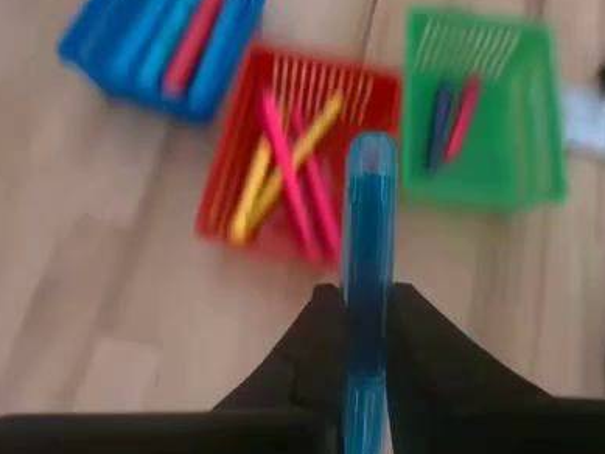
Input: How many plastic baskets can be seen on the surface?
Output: Three baskets
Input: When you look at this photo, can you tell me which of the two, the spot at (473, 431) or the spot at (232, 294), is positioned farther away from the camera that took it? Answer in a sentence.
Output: The farther one is the spot at (232, 294).
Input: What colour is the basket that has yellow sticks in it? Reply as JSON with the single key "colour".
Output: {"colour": "red"}
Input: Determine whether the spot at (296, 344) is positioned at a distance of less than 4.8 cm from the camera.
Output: No
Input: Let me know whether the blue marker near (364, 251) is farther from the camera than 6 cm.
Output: Yes
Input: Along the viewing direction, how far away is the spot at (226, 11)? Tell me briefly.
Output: Estimated at 41.6 cm.
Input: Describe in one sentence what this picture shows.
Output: A dark gripper holds a blue marker-like stick over a light wood-look surface, with blue, red and green plastic baskets holding colourful sticks behind it.
